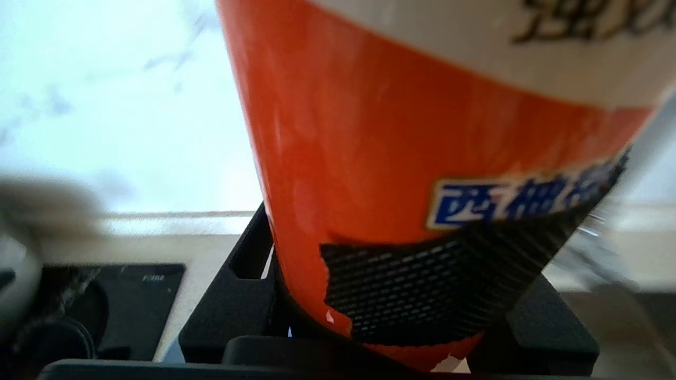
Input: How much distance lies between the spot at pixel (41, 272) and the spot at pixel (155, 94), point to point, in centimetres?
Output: about 36.1 cm
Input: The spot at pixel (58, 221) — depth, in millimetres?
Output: about 550 mm
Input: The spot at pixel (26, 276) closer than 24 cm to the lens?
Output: no
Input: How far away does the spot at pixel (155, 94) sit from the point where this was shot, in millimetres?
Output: about 383 mm
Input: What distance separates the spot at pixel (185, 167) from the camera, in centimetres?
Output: about 46.0 cm
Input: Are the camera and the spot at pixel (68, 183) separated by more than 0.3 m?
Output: yes
